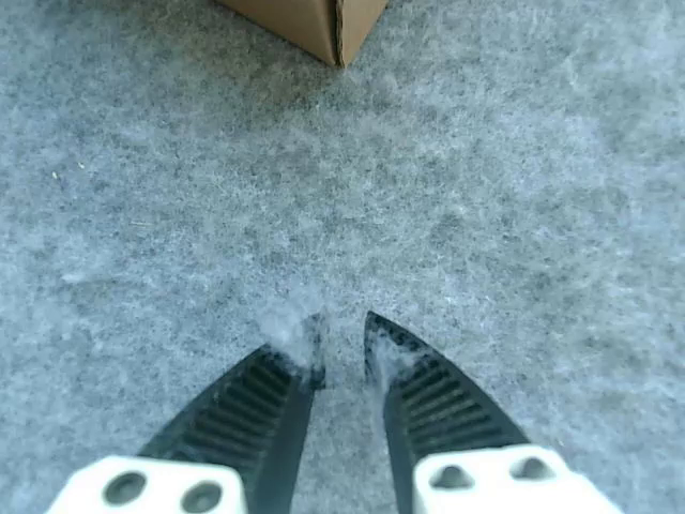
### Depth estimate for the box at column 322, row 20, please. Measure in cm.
11.2 centimeters

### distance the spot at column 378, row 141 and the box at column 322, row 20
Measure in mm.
35 millimeters

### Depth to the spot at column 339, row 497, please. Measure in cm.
12.8 centimeters

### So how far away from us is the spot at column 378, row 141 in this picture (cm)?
13.4 centimeters

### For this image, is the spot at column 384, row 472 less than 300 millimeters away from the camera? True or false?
true

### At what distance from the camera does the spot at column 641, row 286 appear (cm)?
12.5 centimeters

